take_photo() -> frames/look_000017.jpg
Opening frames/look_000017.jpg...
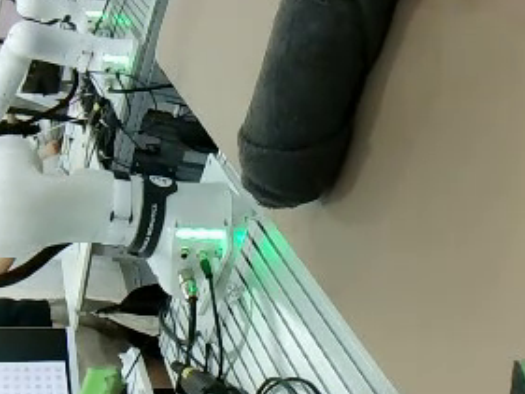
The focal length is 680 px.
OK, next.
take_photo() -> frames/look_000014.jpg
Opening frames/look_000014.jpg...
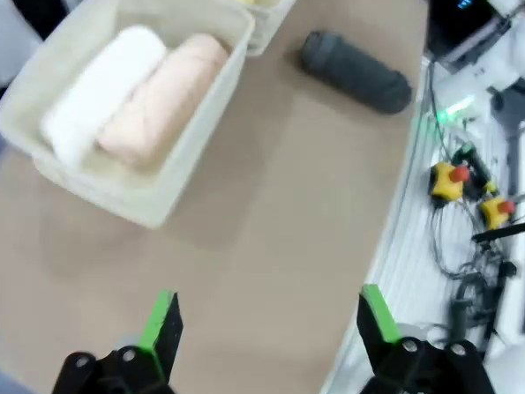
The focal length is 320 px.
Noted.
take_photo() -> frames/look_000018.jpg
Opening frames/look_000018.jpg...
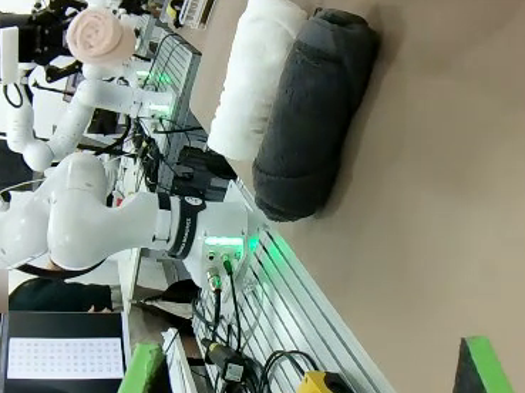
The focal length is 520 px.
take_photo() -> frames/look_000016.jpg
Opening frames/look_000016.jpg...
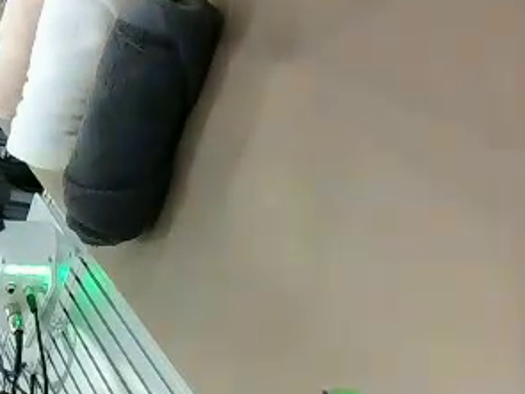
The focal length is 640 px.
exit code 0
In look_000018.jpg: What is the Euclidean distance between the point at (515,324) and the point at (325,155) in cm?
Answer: Around 25.6 centimeters, point to point.
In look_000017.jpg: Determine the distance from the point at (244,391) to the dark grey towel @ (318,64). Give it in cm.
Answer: Best guess: 60.3 centimeters.
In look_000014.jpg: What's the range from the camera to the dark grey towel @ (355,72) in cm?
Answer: Roughly 48.2 centimeters from the viewpoint.
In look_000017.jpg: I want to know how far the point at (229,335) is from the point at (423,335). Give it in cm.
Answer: Somewhere around 65.1 centimeters.
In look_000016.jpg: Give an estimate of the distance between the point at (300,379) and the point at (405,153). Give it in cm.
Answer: About 13.8 centimeters apart.
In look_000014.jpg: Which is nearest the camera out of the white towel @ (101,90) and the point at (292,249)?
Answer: That would be the white towel @ (101,90).
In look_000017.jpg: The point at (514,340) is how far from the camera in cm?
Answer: I'd estimate 32.9 centimeters.
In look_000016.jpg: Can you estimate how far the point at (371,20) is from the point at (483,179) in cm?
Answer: I'd say 12.8 centimeters.
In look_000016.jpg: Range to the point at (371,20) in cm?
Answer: I'd estimate 37.4 centimeters.
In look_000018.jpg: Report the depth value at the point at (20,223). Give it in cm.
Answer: 98.4 centimeters from the camera.
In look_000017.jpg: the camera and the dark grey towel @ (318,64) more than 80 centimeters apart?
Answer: No
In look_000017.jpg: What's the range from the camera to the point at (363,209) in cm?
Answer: It's about 47.9 centimeters away.
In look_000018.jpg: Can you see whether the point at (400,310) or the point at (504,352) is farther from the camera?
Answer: The point at (400,310) is the more distant one.
